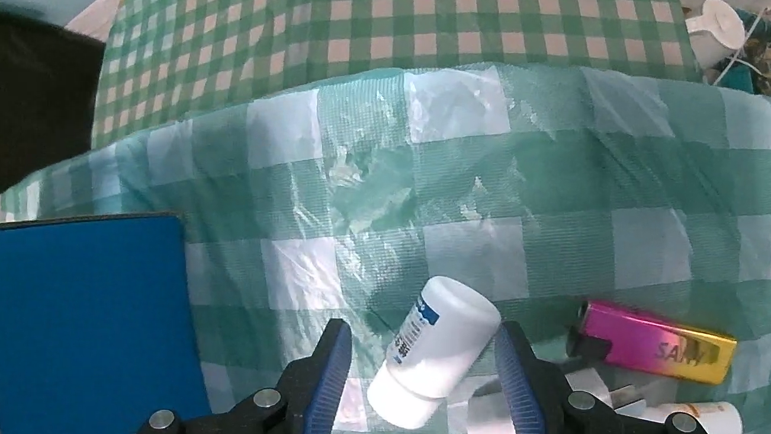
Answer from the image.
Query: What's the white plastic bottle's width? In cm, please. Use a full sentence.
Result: The white plastic bottle is roughly 2.7 centimeters across.
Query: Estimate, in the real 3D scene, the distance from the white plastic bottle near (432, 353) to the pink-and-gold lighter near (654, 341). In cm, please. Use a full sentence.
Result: The pink-and-gold lighter lies at a distance from the white plastic bottle of about 8.3 centimeters.
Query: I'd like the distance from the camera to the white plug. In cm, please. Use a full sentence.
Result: The white plug appears at a camera distance of 11.2 centimeters.
